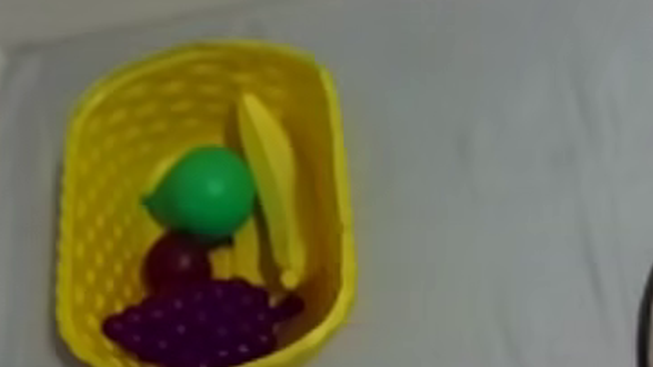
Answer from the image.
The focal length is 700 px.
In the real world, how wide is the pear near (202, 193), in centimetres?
Roughly 7.2 cm.

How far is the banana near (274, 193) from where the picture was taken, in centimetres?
Maybe 50.0 cm.

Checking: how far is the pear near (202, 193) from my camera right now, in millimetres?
Around 489 mm.

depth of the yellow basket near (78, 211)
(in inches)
I'd estimate 18.4 in.

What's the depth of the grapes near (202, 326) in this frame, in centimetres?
Somewhere near 45.0 cm.

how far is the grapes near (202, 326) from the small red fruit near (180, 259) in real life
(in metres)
Roughly 0.063 m in a straight line.

